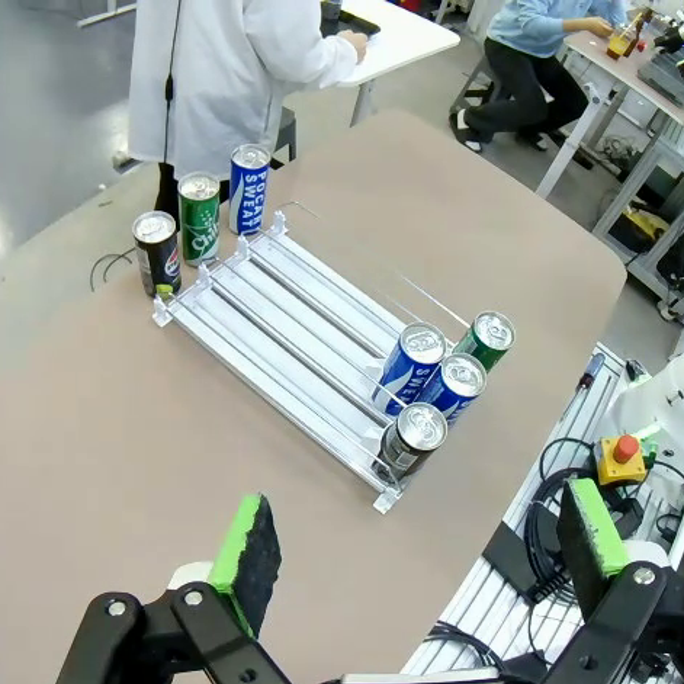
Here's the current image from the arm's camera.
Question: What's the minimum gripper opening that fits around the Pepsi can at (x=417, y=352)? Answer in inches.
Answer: about 1.9 in

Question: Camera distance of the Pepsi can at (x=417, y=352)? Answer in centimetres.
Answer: about 54.3 cm

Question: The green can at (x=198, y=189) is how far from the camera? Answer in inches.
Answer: about 23.6 in

